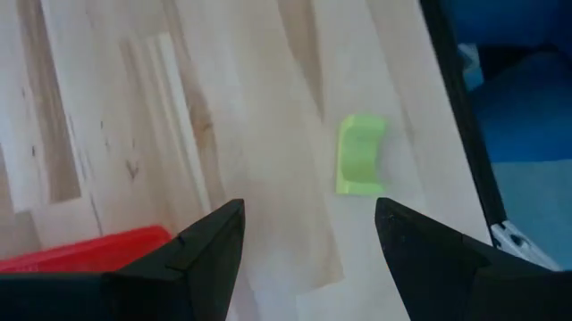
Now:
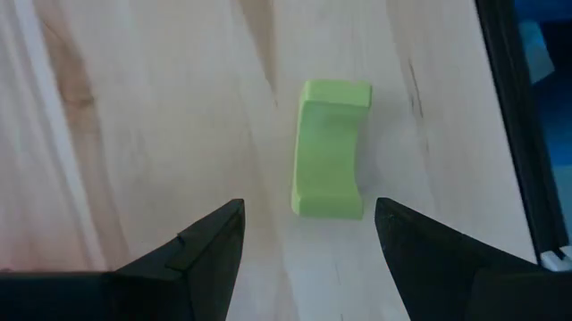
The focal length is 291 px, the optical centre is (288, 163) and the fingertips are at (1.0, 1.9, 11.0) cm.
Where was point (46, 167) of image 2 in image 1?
[180, 169]
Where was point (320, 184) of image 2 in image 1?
[357, 176]
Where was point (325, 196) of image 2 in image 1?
[362, 183]
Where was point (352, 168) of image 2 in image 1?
[375, 167]
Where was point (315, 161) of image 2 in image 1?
[352, 163]
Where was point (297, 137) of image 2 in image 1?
[339, 148]
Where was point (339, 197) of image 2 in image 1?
[370, 184]
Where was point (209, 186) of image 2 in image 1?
[286, 181]
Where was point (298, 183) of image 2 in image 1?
[344, 176]
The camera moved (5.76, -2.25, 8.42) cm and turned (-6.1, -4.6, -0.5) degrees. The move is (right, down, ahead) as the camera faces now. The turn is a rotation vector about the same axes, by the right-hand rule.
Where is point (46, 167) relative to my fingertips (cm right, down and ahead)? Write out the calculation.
Same point in image 1: (180, 169)
Lens distortion: small
Corrected for the turn = (180, 169) rotated by (6.1, 4.6, 0.5) degrees = (206, 137)
Parallax in x = 206 - 46 = 160 px
Pixels from centre = 206 - 288 = -82 px
Depth = (focal length * move right - pixels from centre * move ahead) / parallax = (291 * 5.76 - (-82) * 8.42) / 160 = (1676.16 - (-690.44)) / 160 = 2366.6 / 160 = 14.8 cm
Right of the camera ≈ -12.5 cm
Down from the camera ≈ 0.2 cm
From the fingertips = (right, down, depth) - fingertips = (-12.5, 0.2, 14.8) - (1.0, 1.9, 11.0) = (-13.5, -1.7, 3.8) cm
Would closing now pinch that exact spot? no
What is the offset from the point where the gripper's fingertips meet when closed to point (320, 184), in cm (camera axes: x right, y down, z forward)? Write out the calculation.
Same point in image 1: (357, 176)
Lens distortion: small
Corrected for the turn = (357, 176) rotated by (6.1, 4.6, 0.5) degrees = (382, 146)
Parallax in x = 382 - 320 = 62 px
Pixels from centre = 382 - 288 = 94 px
Depth = (focal length * move right - pixels from centre * move ahead) / parallax = (291 * 5.76 - 94 * 8.42) / 62 = (1676.16 - 791.48) / 62 = 884.68 / 62 = 14.3 cm
Right of the camera = (x - centre x) * depth / focal length = (320 - 288) * 14.3 / 291 = 1.6 cm
Down from the camera = (y - centre y) * depth / focal length = (184 - 163) * 14.3 / 291 = 1.0 cm
From the fingertips = (right, down, depth) - fingertips = (1.6, 1.0, 14.3) - (1.0, 1.9, 11.0) = (0.6, -0.9, 3.3) cm
Would closing now pinch that exact spot? no
